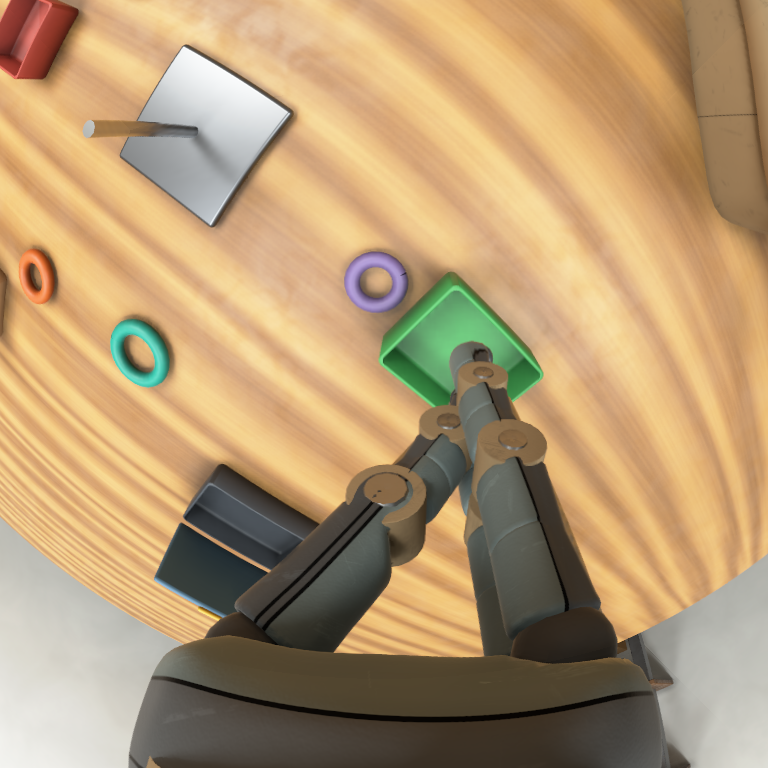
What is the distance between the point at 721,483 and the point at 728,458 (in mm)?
53

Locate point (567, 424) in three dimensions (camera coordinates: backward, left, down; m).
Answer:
(-0.332, -0.177, 0.039)

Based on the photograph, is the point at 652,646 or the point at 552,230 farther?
the point at 652,646

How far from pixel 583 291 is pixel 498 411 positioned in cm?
23.8

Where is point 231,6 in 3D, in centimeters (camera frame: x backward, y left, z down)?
(-16.0, 11.3, -28.0)

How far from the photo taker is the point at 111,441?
40.2 centimetres

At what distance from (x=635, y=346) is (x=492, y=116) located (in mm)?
226

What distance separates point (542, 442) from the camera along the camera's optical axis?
0.071 m

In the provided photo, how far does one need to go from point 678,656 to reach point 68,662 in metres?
2.799

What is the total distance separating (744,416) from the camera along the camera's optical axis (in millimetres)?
308

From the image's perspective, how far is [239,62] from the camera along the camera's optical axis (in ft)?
0.616

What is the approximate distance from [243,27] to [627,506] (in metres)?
0.627

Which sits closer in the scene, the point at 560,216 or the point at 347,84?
the point at 347,84

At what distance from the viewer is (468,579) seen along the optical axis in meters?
0.489

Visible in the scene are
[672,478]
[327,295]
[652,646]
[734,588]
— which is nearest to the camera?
[327,295]

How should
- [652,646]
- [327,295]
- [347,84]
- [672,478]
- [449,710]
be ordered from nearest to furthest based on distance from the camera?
[449,710] < [347,84] < [327,295] < [672,478] < [652,646]

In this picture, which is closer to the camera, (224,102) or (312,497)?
(224,102)

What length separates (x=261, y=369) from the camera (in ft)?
1.066

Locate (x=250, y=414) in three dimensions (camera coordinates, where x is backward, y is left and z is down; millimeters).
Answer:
(-353, 132, 30)

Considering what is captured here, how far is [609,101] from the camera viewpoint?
0.182 m

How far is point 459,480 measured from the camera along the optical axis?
3.46 inches

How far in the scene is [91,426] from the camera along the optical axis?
39.3 centimetres

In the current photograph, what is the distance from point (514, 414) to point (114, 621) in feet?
6.208
